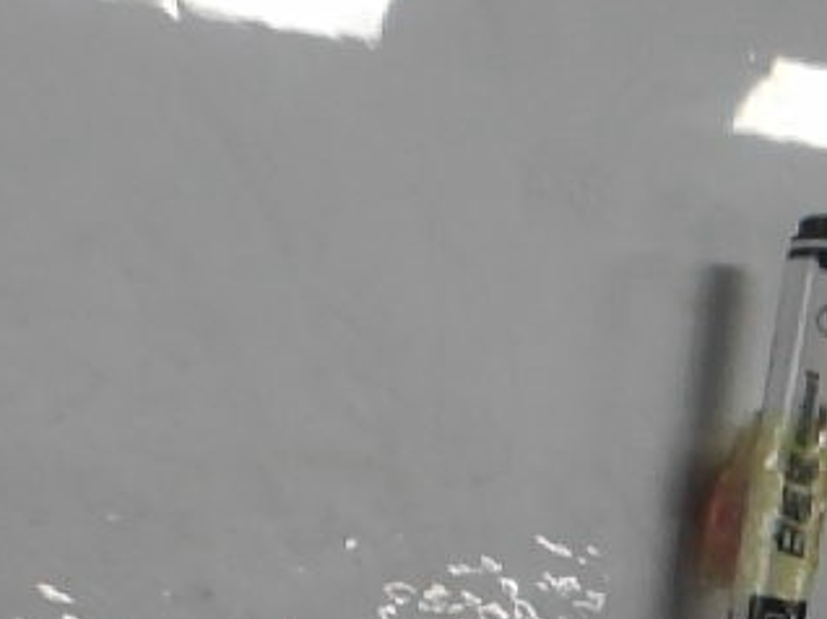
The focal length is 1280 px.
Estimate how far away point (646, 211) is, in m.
0.266
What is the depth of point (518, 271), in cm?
25.0
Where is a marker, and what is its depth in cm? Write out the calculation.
Location: (794, 440)
Edges: (742, 535), (817, 546)
Size in the image = √((817 - 742)² + (546 - 535)²) = 76 px
Real size ≈ 1.5 cm
Depth = focal length · real size / size in the image = 1280 · 1.5 / 76 = 25.3 cm
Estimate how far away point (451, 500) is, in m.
0.246
